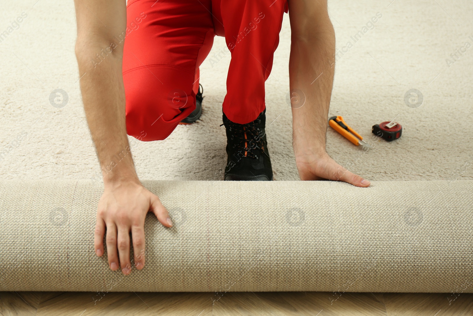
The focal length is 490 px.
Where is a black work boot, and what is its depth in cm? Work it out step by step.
Location: (247, 150)
Edge pixels: (245, 124), (249, 180)
Size in the image = sqrt((249 - 245)**2 + (180 - 124)**2) = 56 px
Real size ~ 12.1 cm
Depth = focal length * real size / size in the image = 490 * 12.1 / 56 = 105.9 cm
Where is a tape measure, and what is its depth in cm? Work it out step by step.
Location: (388, 130)
Edge pixels: (371, 129), (402, 131)
Size in the image = sqrt((402 - 371)**2 + (131 - 129)**2) = 31 px
Real size ~ 7.6 cm
Depth = focal length * real size / size in the image = 490 * 7.6 / 31 = 120.1 cm
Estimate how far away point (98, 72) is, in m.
0.807
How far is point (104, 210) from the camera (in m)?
0.773
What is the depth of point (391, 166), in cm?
113.3
